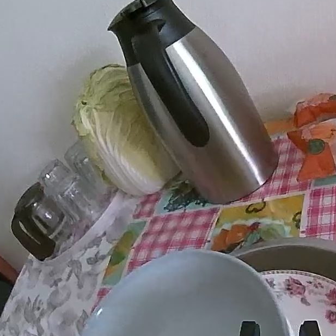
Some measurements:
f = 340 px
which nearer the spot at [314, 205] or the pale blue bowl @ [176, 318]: The pale blue bowl @ [176, 318]
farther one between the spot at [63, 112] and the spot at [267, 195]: The spot at [63, 112]
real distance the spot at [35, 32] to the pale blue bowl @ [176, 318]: 644mm
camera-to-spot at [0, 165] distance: 975mm
